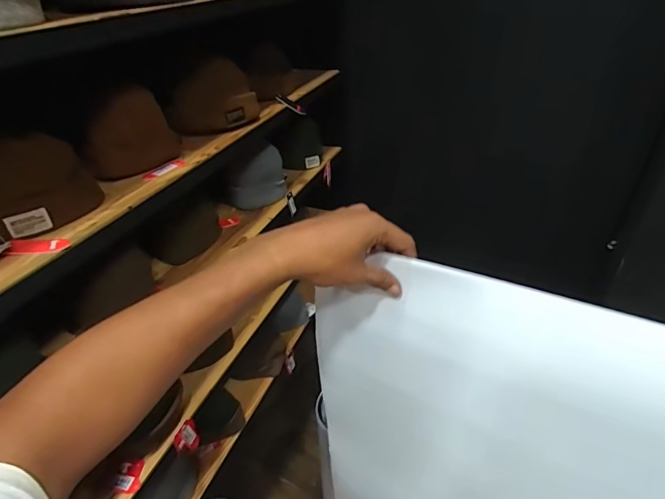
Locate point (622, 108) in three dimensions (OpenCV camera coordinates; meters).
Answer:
(0.709, -0.346, 1.054)

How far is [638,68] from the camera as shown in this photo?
1010 millimetres

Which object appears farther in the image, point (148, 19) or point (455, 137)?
point (455, 137)

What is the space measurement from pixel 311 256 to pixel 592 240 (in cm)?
108.4

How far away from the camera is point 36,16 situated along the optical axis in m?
0.443

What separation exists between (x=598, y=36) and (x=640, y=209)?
440 mm

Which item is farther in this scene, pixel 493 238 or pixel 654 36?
pixel 493 238

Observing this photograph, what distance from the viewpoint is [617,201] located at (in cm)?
111.0

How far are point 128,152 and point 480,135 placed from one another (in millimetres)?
930

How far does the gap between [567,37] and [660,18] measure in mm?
191

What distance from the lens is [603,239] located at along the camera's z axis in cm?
115.5

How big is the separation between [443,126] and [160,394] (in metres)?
1.074

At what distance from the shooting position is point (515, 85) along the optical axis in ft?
3.783

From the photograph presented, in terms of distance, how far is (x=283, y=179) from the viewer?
1025 millimetres

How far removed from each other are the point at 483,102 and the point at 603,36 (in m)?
0.308

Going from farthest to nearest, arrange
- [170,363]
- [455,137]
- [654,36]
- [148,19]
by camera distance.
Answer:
[455,137]
[654,36]
[148,19]
[170,363]

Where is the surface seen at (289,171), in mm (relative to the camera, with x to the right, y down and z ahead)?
(-112, -202, 1109)

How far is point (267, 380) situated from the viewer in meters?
1.152

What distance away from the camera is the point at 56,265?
1.662 ft

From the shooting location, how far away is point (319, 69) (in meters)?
1.103

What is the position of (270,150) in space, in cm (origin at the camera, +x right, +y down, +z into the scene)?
(-14.7, -23.2, 100.8)

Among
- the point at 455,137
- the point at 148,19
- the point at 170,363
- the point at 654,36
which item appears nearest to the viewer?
the point at 170,363

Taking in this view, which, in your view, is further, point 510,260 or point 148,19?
point 510,260
